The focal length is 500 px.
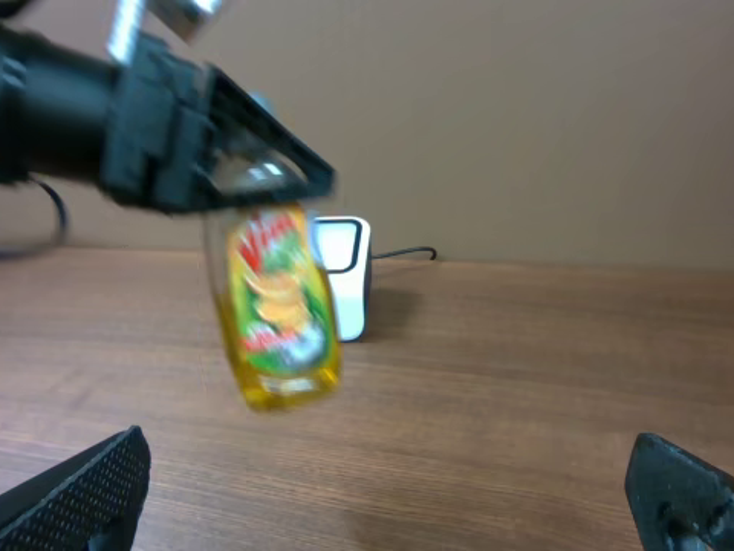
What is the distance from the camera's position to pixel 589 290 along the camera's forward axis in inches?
21.14

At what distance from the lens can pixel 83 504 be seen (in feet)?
0.25

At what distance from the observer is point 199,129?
0.21m

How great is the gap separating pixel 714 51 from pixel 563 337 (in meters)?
0.32

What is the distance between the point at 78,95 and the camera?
0.20 metres

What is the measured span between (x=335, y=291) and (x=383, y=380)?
94 millimetres

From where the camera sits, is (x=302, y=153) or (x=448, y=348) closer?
(x=302, y=153)

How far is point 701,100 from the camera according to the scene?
490mm

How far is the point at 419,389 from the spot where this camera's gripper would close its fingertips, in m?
0.32

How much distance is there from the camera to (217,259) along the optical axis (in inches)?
9.49

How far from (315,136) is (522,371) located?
380mm

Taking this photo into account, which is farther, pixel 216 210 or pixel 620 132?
pixel 620 132

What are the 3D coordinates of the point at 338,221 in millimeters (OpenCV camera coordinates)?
(-30, -59, 540)

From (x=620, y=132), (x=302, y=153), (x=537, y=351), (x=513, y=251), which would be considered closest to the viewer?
(x=302, y=153)

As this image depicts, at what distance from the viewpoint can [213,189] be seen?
0.22 meters

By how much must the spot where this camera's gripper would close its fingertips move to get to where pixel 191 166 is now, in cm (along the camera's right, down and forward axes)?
(-7.7, -8.0, 11.5)

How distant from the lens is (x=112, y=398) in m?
0.44

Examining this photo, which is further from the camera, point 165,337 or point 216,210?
point 165,337

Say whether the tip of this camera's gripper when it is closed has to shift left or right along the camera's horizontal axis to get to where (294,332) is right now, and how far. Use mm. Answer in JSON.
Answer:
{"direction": "left", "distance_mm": 40}

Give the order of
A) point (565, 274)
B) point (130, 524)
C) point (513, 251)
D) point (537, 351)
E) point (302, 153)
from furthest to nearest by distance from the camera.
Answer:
1. point (513, 251)
2. point (565, 274)
3. point (537, 351)
4. point (302, 153)
5. point (130, 524)

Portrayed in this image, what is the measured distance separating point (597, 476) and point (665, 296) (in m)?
0.28

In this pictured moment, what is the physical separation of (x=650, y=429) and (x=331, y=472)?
22.9 centimetres

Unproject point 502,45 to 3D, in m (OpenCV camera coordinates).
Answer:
(0.145, -0.245, 0.519)

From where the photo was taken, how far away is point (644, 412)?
361 mm

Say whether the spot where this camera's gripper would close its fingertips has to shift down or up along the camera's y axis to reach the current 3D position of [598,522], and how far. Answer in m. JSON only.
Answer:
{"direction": "down", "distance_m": 0.110}

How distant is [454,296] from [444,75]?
0.25 metres

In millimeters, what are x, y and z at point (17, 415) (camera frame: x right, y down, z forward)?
(-294, 118, 428)
